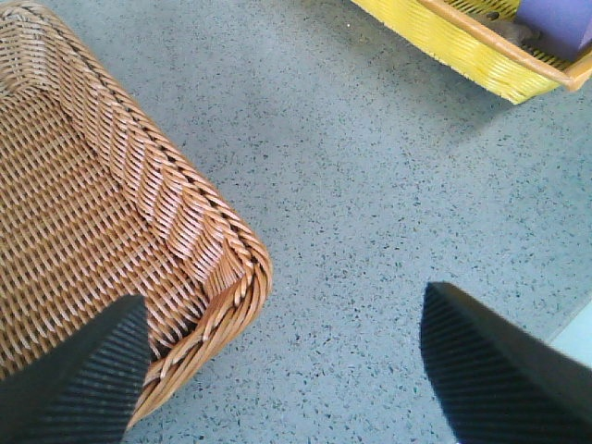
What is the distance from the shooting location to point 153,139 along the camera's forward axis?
29.4cm

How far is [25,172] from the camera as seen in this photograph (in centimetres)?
34.7

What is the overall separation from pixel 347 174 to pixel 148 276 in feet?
0.536

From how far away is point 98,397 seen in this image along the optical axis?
0.083 metres

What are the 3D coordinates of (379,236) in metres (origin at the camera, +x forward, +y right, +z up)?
(0.324, 0.059, -0.025)

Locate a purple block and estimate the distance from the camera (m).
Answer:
(560,18), 0.361 m

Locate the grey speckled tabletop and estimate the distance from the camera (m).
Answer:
[370,185], 0.348 m

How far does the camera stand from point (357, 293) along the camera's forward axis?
303 mm

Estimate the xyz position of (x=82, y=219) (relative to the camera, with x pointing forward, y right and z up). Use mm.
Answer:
(323, -151, -13)

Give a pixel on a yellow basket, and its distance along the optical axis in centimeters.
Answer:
(462, 46), 36.5 centimeters

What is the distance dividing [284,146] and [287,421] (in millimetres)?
203

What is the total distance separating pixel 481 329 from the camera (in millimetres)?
85

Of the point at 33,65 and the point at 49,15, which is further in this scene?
the point at 33,65

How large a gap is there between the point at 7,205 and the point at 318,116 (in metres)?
0.246

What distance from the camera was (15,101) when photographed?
1.253 feet

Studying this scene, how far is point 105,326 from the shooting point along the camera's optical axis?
3.56 inches

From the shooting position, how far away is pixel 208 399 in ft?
0.887

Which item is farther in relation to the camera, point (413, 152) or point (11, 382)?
point (413, 152)

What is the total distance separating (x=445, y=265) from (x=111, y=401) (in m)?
0.262

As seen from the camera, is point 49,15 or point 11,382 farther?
point 49,15

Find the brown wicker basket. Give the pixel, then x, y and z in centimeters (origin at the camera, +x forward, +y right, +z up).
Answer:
(110, 204), at (32.9, -13.4, -0.3)
